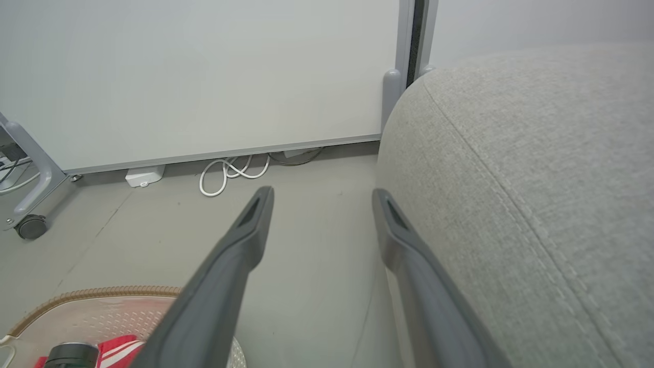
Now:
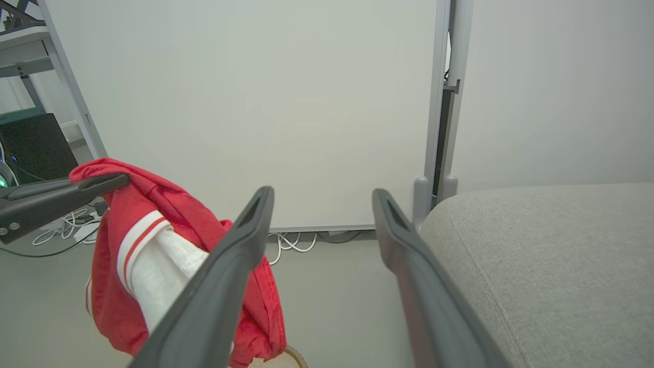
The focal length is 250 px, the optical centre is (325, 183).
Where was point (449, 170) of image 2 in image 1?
[427, 60]
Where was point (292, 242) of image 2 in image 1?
[240, 168]
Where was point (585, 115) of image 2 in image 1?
out of view
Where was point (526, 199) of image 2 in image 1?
[545, 54]
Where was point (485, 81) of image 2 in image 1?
out of view
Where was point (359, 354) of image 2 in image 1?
[317, 286]
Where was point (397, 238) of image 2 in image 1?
on the gripper
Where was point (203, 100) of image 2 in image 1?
out of view
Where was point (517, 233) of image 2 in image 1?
[544, 92]
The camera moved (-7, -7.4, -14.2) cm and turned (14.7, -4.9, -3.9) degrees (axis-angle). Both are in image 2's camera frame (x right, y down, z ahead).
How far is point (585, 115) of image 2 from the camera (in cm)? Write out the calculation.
Match in image 1: out of view, so can't triangulate
Depth by eye ≈ 59.6 cm
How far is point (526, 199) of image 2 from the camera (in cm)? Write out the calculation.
Match in image 1: (545, 54)
Lens distortion: too large to triangulate
Depth by eye ≈ 37.8 cm
